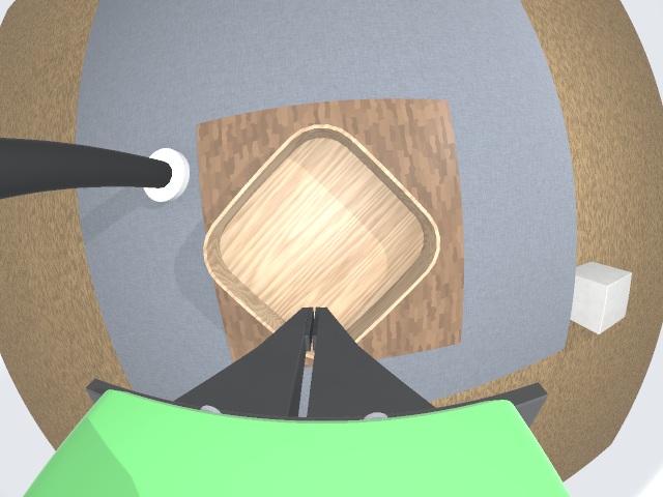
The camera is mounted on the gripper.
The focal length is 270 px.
Pixel column 73, row 384 is how far from the bin at column 321, row 235, in m? Format: JSON
Answer: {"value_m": 2.741}
Any idea how far pixel column 184, row 321 is from pixel column 429, row 225, in m? Format: JSON
Answer: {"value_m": 0.445}
How far away from the viewer does pixel column 65, row 332 sit, in m? Format: JSON
Answer: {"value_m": 1.289}
closest to cam between pixel column 73, row 384 and pixel column 190, row 63? Format: JSON
Answer: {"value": "pixel column 190, row 63"}
